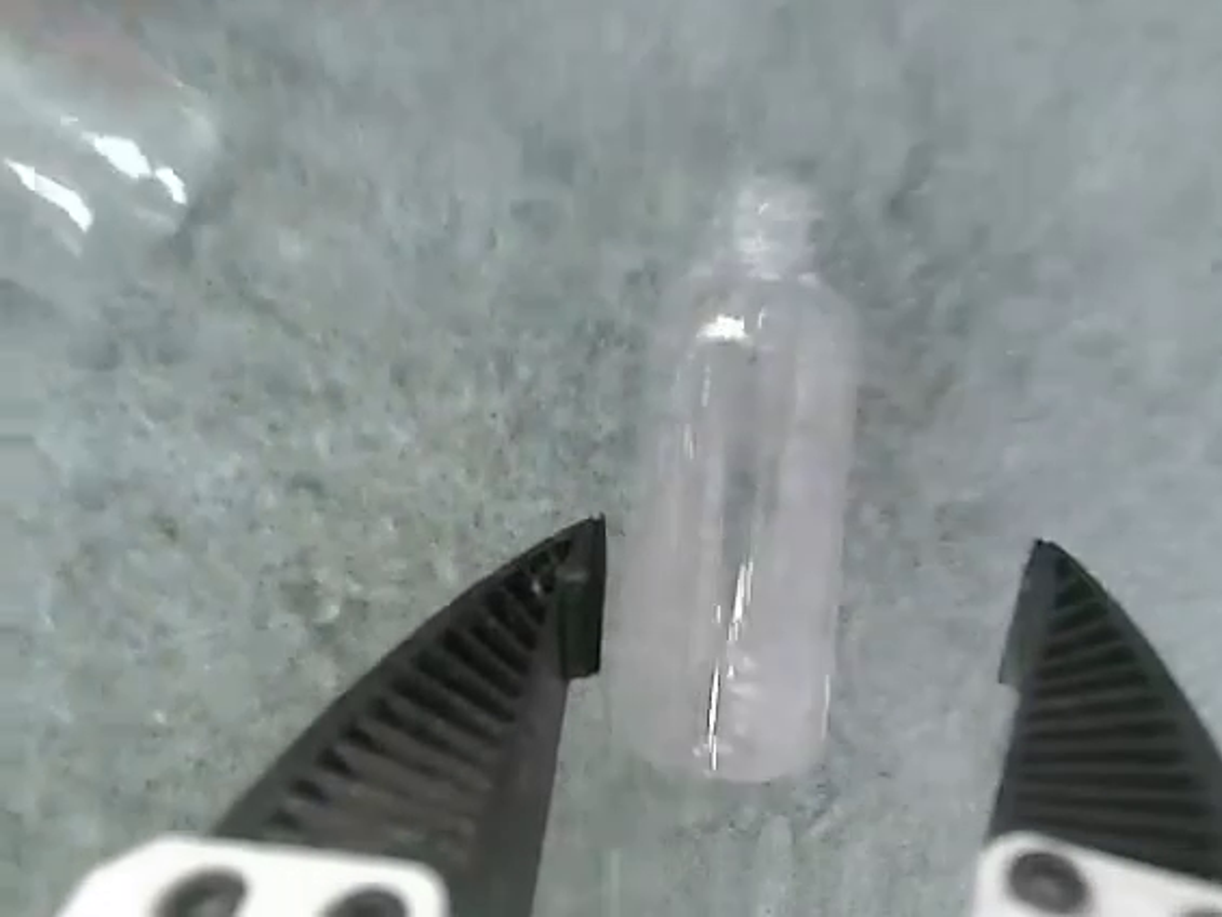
How much distance separates the camera from the bottle seen at (727, 582) (millimeters)?
223mm

Planning a pinch grasp on the bottle seen at (727, 582): how wide is it (millimeters)?
49mm

What length does the bottle seen at (727, 582) have (millimeters)?
139mm

Give the depth of the grey felt seen at (1078, 111) relative to the camera. Answer in millimeters.
262mm

